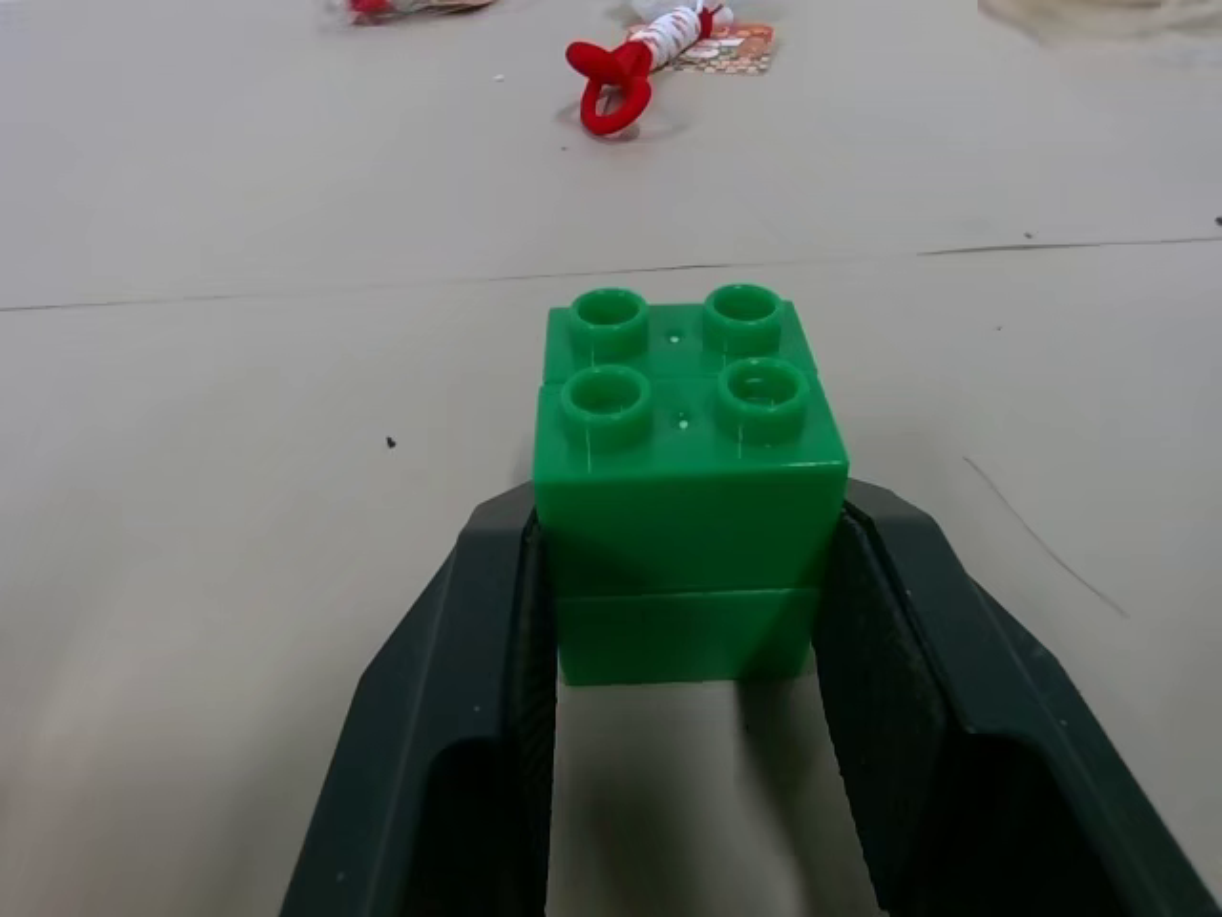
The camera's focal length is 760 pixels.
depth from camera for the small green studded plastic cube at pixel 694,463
~0.079 m
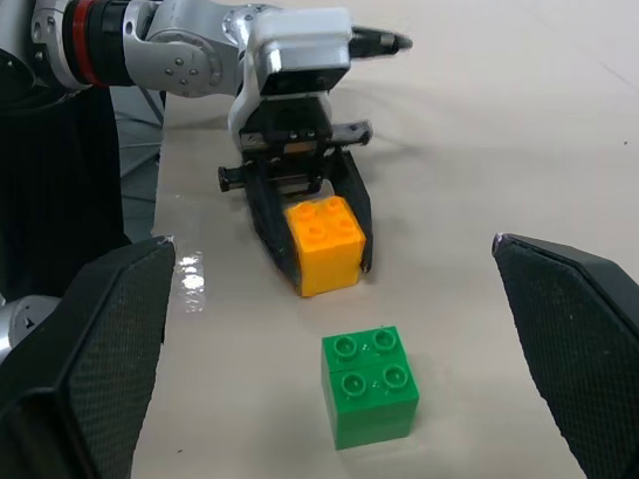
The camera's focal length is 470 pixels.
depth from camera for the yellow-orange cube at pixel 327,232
~0.222 m
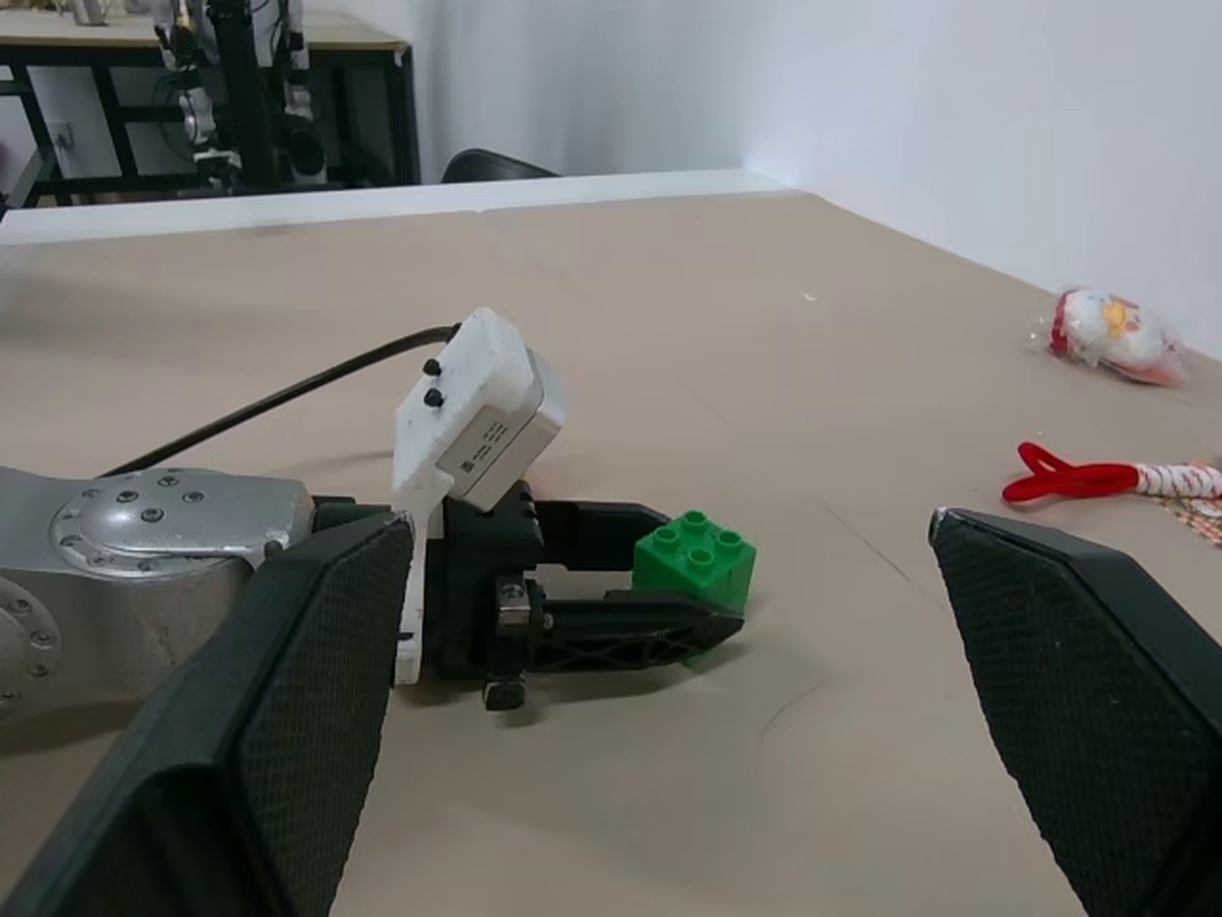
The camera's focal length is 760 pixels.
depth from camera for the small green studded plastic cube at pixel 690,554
~0.246 m
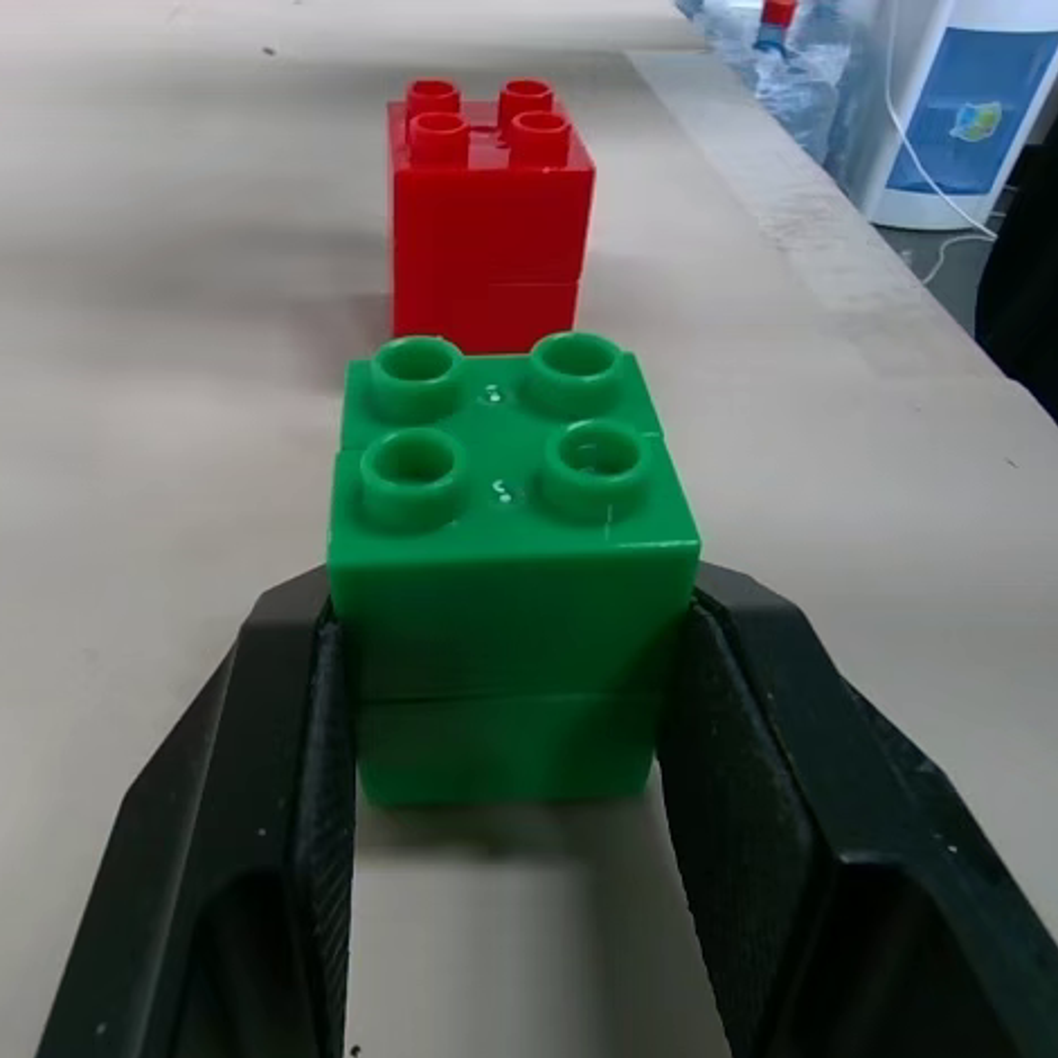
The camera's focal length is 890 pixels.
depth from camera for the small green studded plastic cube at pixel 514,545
~0.079 m
